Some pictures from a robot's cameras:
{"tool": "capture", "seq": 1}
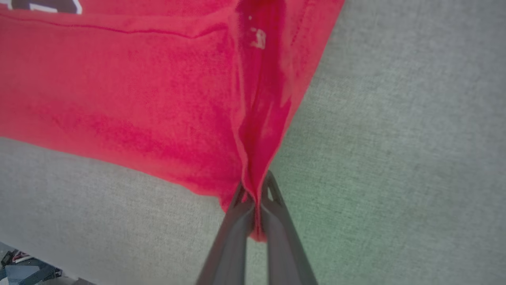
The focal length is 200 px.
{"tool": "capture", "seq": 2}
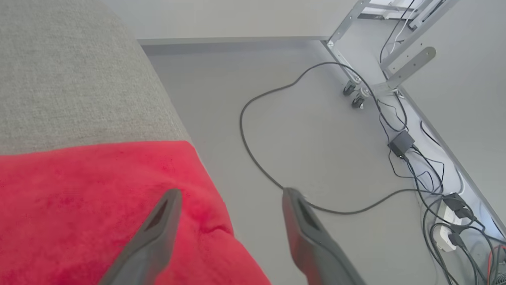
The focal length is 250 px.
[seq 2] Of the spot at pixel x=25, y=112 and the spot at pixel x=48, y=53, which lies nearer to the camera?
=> The spot at pixel x=25, y=112.
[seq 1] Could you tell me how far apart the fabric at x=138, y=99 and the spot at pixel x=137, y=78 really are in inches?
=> 0.4 in.
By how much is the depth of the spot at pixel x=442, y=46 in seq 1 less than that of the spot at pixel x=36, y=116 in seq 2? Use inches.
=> 2.6 in.
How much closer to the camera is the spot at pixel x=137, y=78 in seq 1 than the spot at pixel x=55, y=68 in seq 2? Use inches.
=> 3.7 in.
